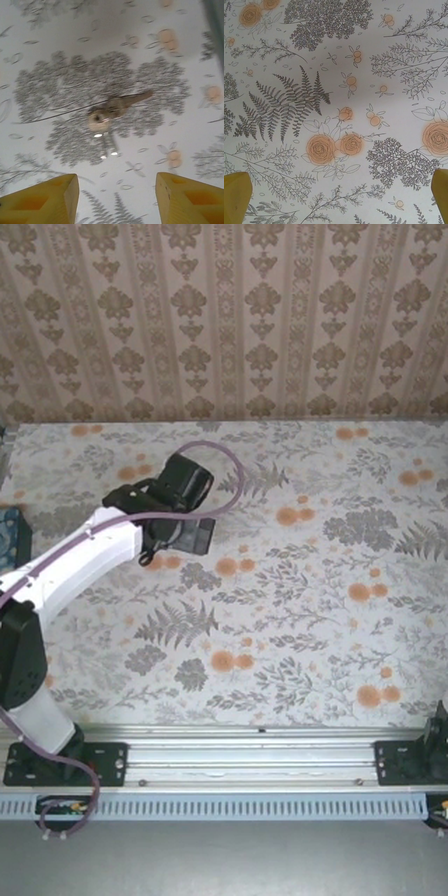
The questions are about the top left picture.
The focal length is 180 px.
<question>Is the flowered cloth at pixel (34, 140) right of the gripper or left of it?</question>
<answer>Easy: left.</answer>
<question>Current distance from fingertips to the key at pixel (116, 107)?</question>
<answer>Around 61 mm, I'd say.</answer>
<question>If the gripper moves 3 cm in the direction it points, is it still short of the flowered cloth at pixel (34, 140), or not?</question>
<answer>yes</answer>
